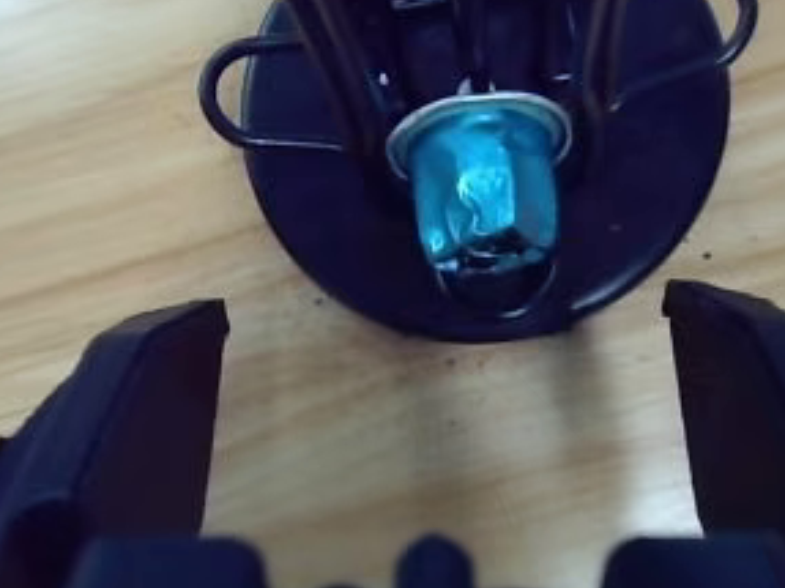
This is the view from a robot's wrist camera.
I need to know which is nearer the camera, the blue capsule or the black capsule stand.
blue capsule
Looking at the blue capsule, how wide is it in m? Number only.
0.027
